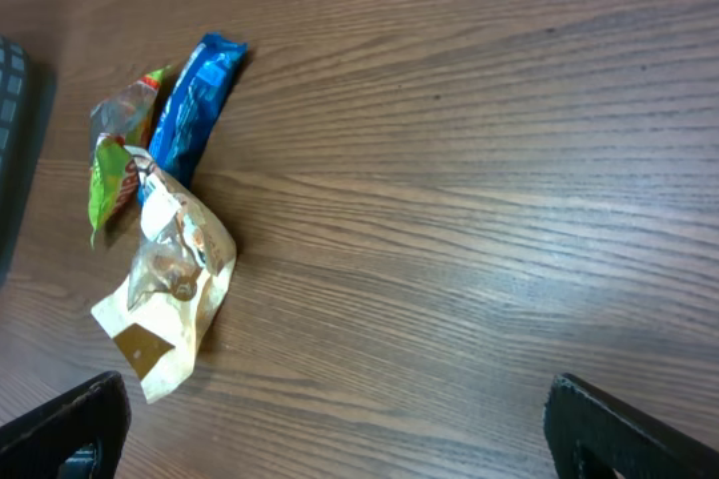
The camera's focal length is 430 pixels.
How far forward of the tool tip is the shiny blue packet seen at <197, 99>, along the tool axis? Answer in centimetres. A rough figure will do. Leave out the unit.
36
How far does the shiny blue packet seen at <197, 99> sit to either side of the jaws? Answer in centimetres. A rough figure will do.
left: 13
